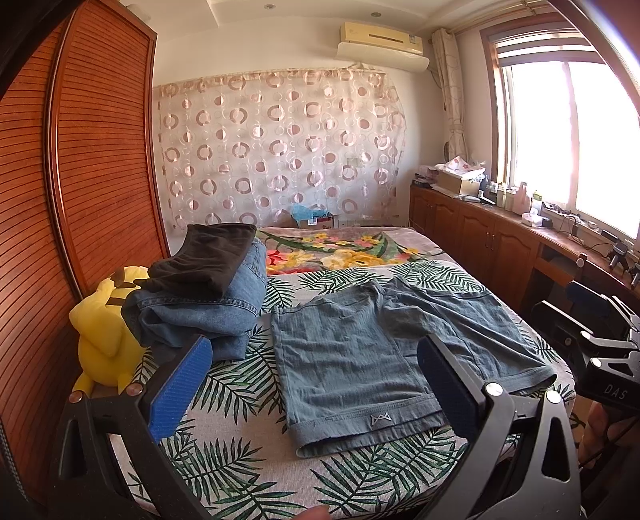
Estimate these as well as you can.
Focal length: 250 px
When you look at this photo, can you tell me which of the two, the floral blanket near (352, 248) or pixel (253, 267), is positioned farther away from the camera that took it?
floral blanket near (352, 248)
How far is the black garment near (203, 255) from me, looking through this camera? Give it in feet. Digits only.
1.1
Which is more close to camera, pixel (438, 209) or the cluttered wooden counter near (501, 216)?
cluttered wooden counter near (501, 216)
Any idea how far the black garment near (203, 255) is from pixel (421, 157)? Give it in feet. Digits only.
7.6
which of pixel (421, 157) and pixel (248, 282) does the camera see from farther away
pixel (421, 157)
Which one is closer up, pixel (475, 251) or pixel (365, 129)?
pixel (475, 251)
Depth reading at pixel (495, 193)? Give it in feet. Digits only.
4.7
